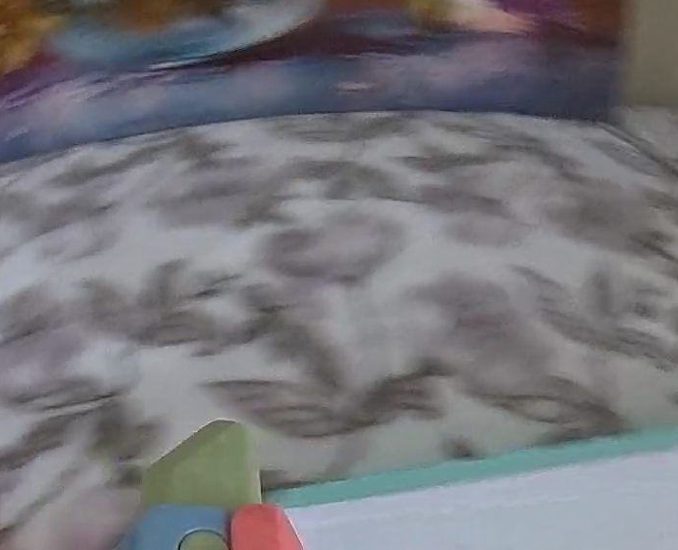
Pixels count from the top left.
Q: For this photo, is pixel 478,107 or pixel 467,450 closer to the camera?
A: pixel 467,450
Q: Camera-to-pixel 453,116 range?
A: 38.4 cm
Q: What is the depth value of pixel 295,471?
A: 22.1 cm
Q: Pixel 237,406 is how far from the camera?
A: 23.9 cm
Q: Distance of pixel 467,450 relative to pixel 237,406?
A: 9.6 cm
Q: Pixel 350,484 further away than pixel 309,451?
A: no
